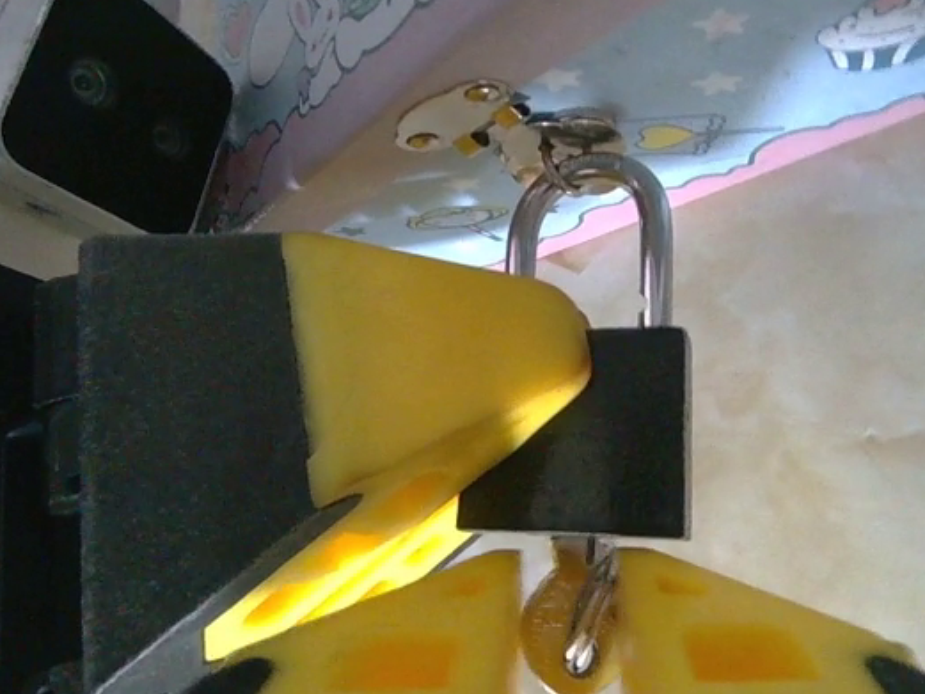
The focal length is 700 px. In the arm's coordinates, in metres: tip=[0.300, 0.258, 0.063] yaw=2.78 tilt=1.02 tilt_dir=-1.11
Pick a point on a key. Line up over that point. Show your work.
Key: pixel (570, 643)
Spot straight below the gripper: (571, 585)
Offset right in the picture ≈ 0.001 m
Offset up in the picture ≈ -0.007 m
Picture right, in the arm's axes = (cos(yaw), sin(yaw)) = (cos(2.78), sin(2.78)) = (-0.935, 0.354)
Picture up, in the arm's axes = (-sin(yaw), cos(yaw)) = (-0.354, -0.935)
Move = offset right · picture right + offset up · picture up = 0.001 · (-0.935, 0.354) + (-0.007) · (-0.354, -0.935) = (0.002, 0.007) m
Goal = tip + move = (0.300, 0.258) + (0.002, 0.007) = (0.302, 0.265) m
Distance to move = √(0.002² + 0.007²) = 0.007 m
Already lined up (within 0.02 m)? 0.007 < 0.02, so yes
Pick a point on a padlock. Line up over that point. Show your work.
Padlock: pixel (611, 430)
Spot straight below the gripper: (571, 585)
Offset right in the picture ≈ 0.007 m
Offset up in the picture ≈ 0.020 m
Picture right, in the arm's axes = (cos(yaw), sin(yaw)) = (cos(2.78), sin(2.78)) = (-0.935, 0.354)
Picture up, in the arm's axes = (-sin(yaw), cos(yaw)) = (-0.354, -0.935)
Move = offset right · picture right + offset up · picture up = 0.007 · (-0.935, 0.354) + 0.020 · (-0.354, -0.935) = (-0.014, -0.016) m
Goal = tip + move = (0.300, 0.258) + (-0.014, -0.016) = (0.286, 0.242) m
Distance to move = √((-0.014)² + (-0.016)²) = 0.021 m
Already lined up (within 0.02 m)? 0.021 ≥ 0.02, so no
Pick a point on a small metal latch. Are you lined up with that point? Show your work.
Small metal latch: pixel (563, 137)
Spot straight below the gripper: (571, 585)
Offset right in the picture ≈ -0.007 m
Offset up in the picture ≈ 0.067 m
Picture right, in the arm's axes = (cos(yaw), sin(yaw)) = (cos(2.78), sin(2.78)) = (-0.935, 0.354)
Picture up, in the arm's axes = (-sin(yaw), cos(yaw)) = (-0.354, -0.935)
Move = offset right · picture right + offset up · picture up = -0.007 · (-0.935, 0.354) + 0.067 · (-0.354, -0.935) = (-0.017, -0.065) m
Goal = tip + move = (0.300, 0.258) + (-0.017, -0.065) = (0.283, 0.193) m
Distance to move = √((-0.017)² + (-0.065)²) = 0.067 m
Lined up (within 0.02 m)? 0.067 ≥ 0.02, so no
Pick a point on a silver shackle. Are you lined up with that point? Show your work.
Silver shackle: pixel (652, 244)
Spot straight below the gripper: (571, 585)
Offset right in the picture ≈ 0.005 m
Offset up in the picture ≈ 0.048 m
Picture right, in the arm's axes = (cos(yaw), sin(yaw)) = (cos(2.78), sin(2.78)) = (-0.935, 0.354)
Picture up, in the arm's axes = (-sin(yaw), cos(yaw)) = (-0.354, -0.935)
Move = offset right · picture right + offset up · picture up = 0.005 · (-0.935, 0.354) + 0.048 · (-0.354, -0.935) = (-0.022, -0.043) m
Goal = tip + move = (0.300, 0.258) + (-0.022, -0.043) = (0.278, 0.215) m
Distance to move = √((-0.022)² + (-0.043)²) = 0.048 m
Lined up (within 0.02 m)? 0.048 ≥ 0.02, so no
